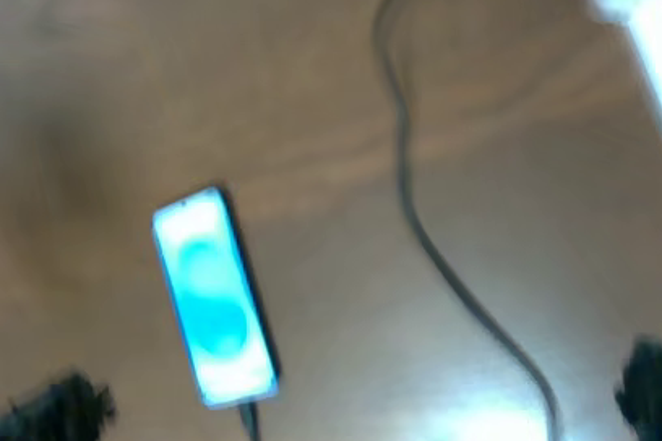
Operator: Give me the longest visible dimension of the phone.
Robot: 16.7 centimeters
